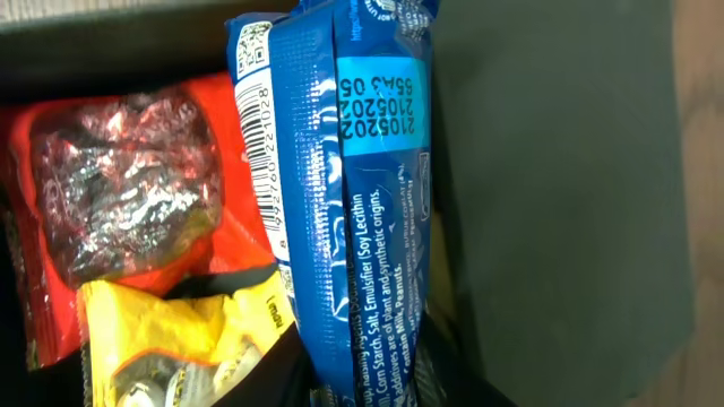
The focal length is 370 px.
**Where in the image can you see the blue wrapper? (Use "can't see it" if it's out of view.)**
(x=351, y=214)

